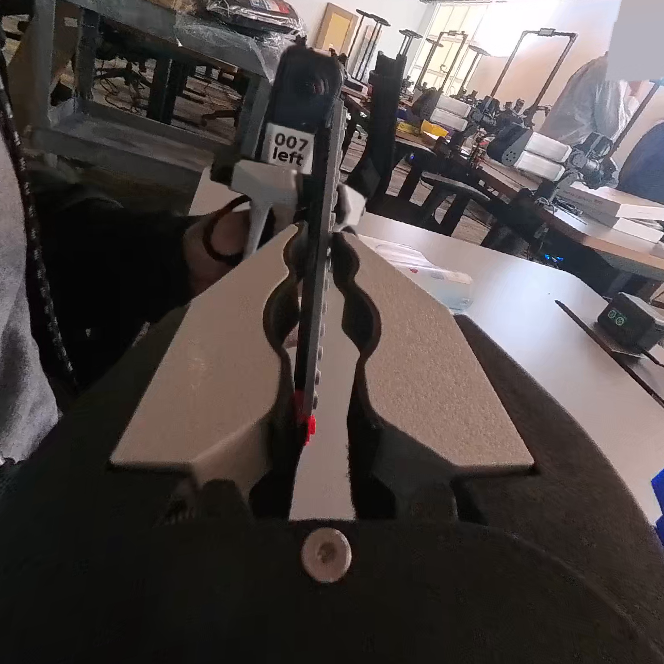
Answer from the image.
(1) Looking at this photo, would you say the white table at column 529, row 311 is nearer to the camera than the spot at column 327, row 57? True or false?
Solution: false
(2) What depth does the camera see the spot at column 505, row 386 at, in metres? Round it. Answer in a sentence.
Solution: The camera is separated from the spot at column 505, row 386 by 0.08 metres.
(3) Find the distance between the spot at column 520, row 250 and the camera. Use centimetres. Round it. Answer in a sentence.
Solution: Seen from the camera, the spot at column 520, row 250 lies at a depth of 169 centimetres.
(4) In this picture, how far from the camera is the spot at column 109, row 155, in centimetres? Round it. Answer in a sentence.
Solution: From the lens, the spot at column 109, row 155 is about 177 centimetres away.
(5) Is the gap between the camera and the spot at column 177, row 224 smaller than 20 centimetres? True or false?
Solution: false
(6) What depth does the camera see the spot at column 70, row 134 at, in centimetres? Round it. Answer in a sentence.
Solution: From where the picture was taken, the spot at column 70, row 134 is about 171 centimetres away.
